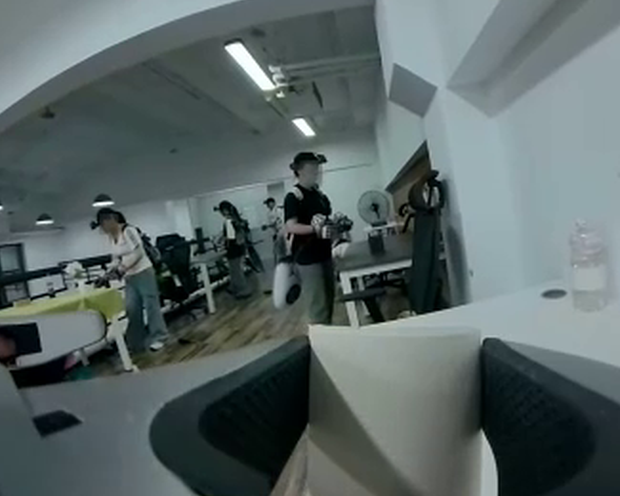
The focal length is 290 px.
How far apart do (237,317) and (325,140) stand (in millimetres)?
3301

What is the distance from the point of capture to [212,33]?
1.347 meters

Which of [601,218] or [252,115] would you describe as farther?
[252,115]

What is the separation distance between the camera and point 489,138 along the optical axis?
85.7cm

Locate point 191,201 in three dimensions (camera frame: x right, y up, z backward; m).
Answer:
(-2.158, 0.796, -5.301)

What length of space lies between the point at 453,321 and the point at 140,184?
19.930 feet

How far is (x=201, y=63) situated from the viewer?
3435mm

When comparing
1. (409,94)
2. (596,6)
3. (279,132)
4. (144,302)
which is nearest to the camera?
(596,6)

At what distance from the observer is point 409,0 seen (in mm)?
857

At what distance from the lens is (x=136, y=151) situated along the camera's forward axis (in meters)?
5.285

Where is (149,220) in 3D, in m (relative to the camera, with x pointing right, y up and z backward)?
(-2.997, 0.446, -5.383)

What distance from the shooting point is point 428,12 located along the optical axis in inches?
33.07

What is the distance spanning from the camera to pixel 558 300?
1.706 feet

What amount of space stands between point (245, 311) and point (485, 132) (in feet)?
11.941

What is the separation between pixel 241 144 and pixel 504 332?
5249 mm

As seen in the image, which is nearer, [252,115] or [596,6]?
[596,6]

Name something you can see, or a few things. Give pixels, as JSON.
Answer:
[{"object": "folded cream paper", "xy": [392, 489]}]

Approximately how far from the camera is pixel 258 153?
16.530 ft
